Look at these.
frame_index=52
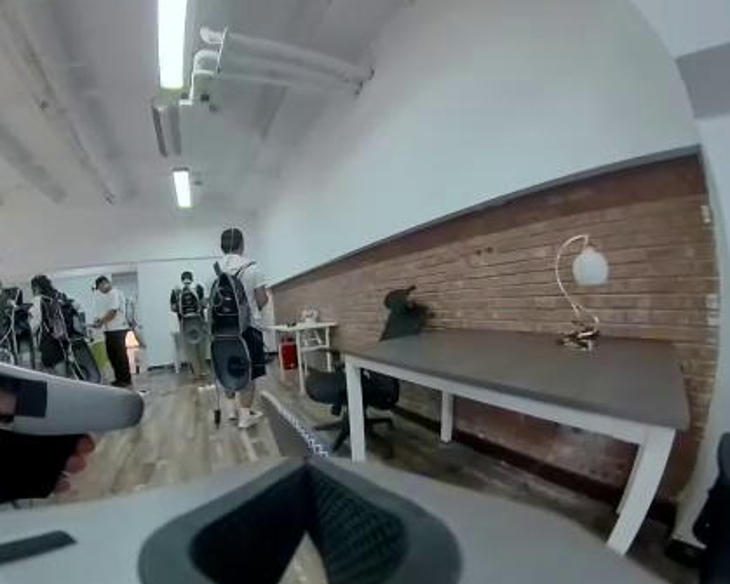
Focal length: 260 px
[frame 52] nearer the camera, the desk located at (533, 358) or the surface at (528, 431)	the desk located at (533, 358)
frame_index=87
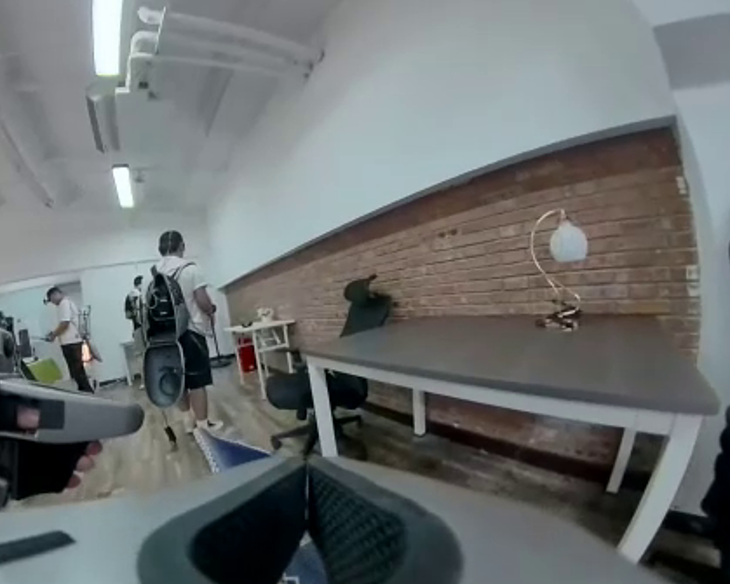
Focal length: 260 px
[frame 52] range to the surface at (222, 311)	1.7 meters
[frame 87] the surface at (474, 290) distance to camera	1.3 meters
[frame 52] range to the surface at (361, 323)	2.5 meters
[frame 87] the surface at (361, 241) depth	1.8 meters
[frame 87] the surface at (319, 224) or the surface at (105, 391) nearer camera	the surface at (319, 224)
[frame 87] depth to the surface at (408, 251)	1.6 meters
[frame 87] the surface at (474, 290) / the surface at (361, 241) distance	0.8 meters
